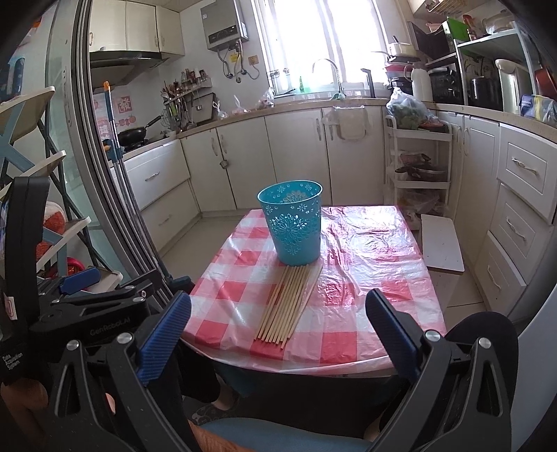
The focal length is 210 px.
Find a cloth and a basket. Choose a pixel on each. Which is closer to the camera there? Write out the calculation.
Cloth: pixel (370, 248), depth ≈ 46.9 cm
Basket: pixel (291, 204), depth ≈ 38.0 cm
Compare the depths: 38.0 < 46.9
Answer: basket
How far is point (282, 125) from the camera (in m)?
1.234
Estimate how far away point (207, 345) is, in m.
0.321
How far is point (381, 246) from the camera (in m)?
0.466
